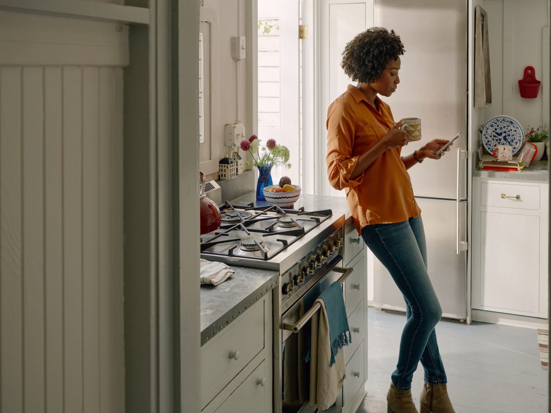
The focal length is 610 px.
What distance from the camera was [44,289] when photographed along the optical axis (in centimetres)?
103

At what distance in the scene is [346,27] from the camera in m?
4.15

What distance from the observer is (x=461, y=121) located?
359 centimetres

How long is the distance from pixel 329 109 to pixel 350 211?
1.47 feet

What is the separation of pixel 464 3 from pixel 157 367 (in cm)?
304

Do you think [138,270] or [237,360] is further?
[237,360]

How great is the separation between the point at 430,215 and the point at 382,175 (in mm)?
1509

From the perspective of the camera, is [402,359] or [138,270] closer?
[138,270]

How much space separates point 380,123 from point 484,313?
1.94 meters

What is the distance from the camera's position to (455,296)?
12.5 ft

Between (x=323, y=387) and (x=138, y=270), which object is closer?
(x=138, y=270)

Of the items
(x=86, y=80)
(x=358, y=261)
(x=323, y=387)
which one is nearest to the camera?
(x=86, y=80)

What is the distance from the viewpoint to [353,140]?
241 centimetres

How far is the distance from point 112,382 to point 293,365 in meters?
0.97

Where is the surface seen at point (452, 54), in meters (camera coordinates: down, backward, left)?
(-0.90, -3.57, -1.04)

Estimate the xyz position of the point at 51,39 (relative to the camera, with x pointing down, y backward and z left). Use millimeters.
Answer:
(-265, -976, 356)

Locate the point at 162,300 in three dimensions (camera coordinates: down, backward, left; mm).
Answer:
(185, -1208, 222)

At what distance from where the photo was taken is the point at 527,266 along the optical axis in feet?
12.1

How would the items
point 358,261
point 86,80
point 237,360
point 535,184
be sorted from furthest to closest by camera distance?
point 535,184
point 358,261
point 237,360
point 86,80

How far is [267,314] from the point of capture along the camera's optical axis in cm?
184

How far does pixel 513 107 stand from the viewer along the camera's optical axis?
420 cm

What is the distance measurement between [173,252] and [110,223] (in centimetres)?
14

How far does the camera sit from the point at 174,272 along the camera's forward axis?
1229 mm
